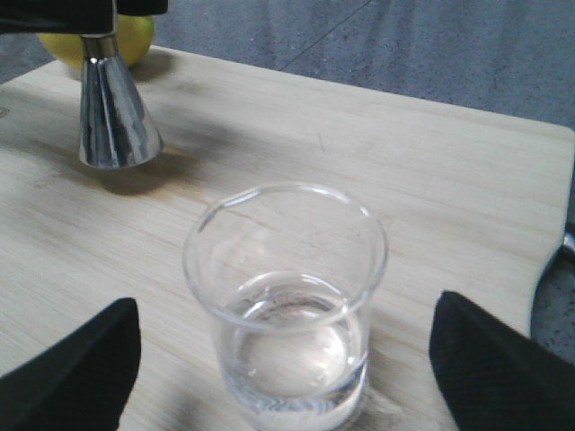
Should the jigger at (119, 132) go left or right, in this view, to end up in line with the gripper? right
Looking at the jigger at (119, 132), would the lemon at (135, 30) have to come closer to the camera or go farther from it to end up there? closer
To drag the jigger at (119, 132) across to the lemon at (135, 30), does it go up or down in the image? up
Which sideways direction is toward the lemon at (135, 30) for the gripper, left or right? left
